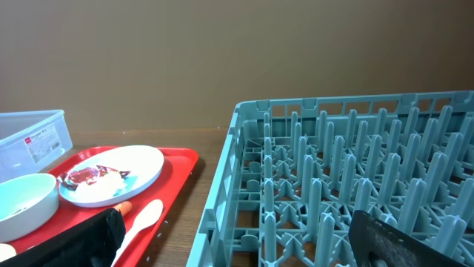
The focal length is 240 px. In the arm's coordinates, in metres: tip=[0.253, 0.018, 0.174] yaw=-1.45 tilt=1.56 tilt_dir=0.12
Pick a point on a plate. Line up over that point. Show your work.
Plate: at (141, 167)
Where the gripper would land: below the image
Gap right in the image ≈ -0.200 m
Gap up in the image ≈ 0.328 m
Image right, in the arm's axes = (cos(yaw), sin(yaw)) = (cos(-1.45), sin(-1.45)) = (0.121, -0.993)
Image up, in the arm's axes = (-sin(yaw), cos(yaw)) = (0.993, 0.121)
Move = gap right × image right + gap up × image up = -0.200 × (0.121, -0.993) + 0.328 × (0.993, 0.121) = (0.302, 0.238) m
New position = tip + move = (0.253, 0.018) + (0.302, 0.238) = (0.555, 0.256) m
Distance to move = √(0.302² + 0.238²) = 0.385 m
Lined up to begin with (within 0.02 m)? 0.385 ≥ 0.02, so no
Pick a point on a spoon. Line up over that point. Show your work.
Spoon: at (141, 218)
Where the gripper would land: below the image
Gap right in the image ≈ -0.150 m
Gap up in the image ≈ 0.190 m
Image right, in the arm's axes = (cos(yaw), sin(yaw)) = (cos(-1.45), sin(-1.45)) = (0.121, -0.993)
Image up, in the arm's axes = (-sin(yaw), cos(yaw)) = (0.993, 0.121)
Move = gap right × image right + gap up × image up = -0.150 × (0.121, -0.993) + 0.190 × (0.993, 0.121) = (0.171, 0.172) m
New position = tip + move = (0.253, 0.018) + (0.171, 0.172) = (0.424, 0.190) m
Distance to move = √(0.171² + 0.172²) = 0.243 m
Lined up to begin with (within 0.02 m)? 0.243 ≥ 0.02, so no
